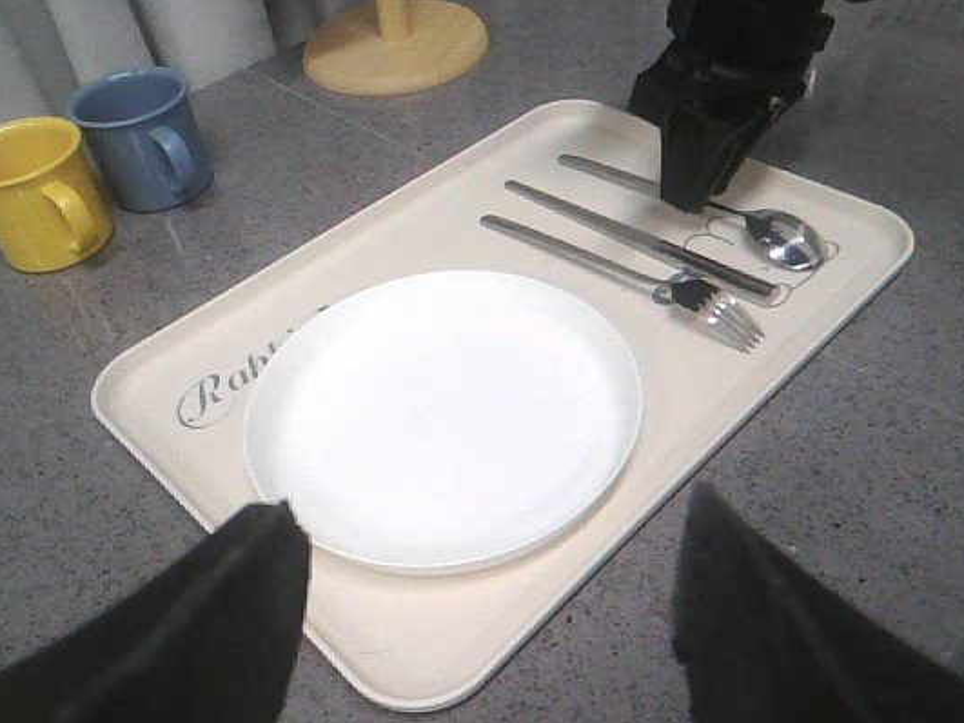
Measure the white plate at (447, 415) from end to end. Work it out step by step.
Actual size ~ 18.4 cm
Edge pixels: (245, 422), (639, 422)
Apparent size = 639 - 245 = 394 px
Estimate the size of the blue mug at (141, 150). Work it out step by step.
Actual size ~ 9.1 cm
Edge pixels: (120, 73), (158, 209)
Apparent size = sqrt((158 - 120)**2 + (209 - 73)**2) = 141 px
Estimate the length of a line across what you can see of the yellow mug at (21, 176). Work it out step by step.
Actual size ~ 9.2 cm
Edge pixels: (3, 124), (54, 270)
Apparent size = sqrt((54 - 3)**2 + (270 - 124)**2) = 155 px
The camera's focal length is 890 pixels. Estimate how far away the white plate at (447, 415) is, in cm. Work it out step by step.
Distance from the camera = focal length * actual size / apparent size = 890 * 18.4 / 394 = 41.6 cm
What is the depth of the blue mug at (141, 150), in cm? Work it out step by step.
Distance from the camera = focal length * actual size / apparent size = 890 * 9.1 / 141 = 57.4 cm
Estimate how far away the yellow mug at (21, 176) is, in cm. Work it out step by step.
Distance from the camera = focal length * actual size / apparent size = 890 * 9.2 / 155 = 52.8 cm
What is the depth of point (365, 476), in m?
0.404
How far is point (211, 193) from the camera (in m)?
0.596
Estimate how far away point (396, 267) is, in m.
0.518
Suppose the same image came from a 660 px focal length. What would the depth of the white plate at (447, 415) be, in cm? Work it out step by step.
Distance from the camera = focal length * actual size / apparent size = 660 * 18.4 / 394 = 30.8 cm
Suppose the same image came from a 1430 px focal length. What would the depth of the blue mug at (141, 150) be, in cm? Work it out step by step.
Distance from the camera = focal length * actual size / apparent size = 1430 * 9.1 / 141 = 92.3 cm
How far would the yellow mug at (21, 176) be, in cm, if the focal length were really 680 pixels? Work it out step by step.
Distance from the camera = focal length * actual size / apparent size = 680 * 9.2 / 155 = 40.4 cm
